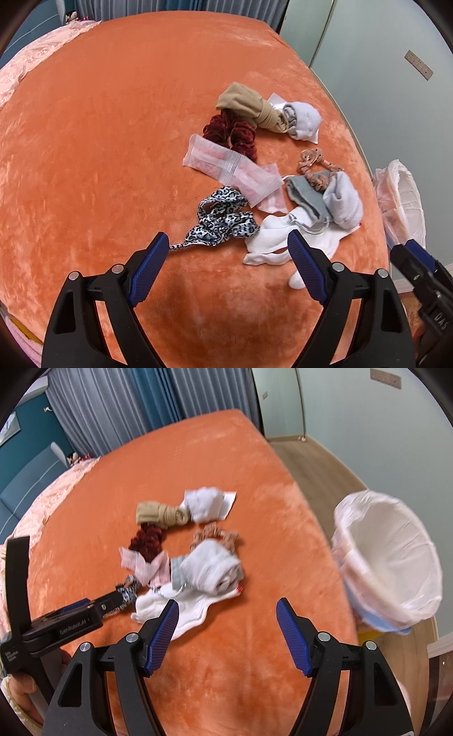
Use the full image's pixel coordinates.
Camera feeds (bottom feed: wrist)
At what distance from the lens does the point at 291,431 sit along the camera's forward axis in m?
1.556

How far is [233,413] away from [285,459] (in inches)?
24.93

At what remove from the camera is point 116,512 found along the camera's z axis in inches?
17.02

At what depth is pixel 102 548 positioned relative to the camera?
1.152ft

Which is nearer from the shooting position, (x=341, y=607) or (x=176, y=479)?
(x=341, y=607)

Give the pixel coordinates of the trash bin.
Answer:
(388, 563)

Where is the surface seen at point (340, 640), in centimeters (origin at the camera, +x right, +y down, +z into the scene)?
(13.7, 10.0, 16.3)

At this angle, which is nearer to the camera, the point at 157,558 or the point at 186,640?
the point at 186,640

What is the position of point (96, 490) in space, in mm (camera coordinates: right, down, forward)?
(-633, -329, 629)

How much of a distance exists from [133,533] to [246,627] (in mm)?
309

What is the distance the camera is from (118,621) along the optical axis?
0.233m

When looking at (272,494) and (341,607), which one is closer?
(341,607)

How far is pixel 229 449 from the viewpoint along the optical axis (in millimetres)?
497

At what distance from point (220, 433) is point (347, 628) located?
0.807m

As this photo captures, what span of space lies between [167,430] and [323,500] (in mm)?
1205

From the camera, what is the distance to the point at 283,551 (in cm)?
24.7

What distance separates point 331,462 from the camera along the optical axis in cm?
120.9

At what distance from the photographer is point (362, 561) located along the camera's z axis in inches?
6.66
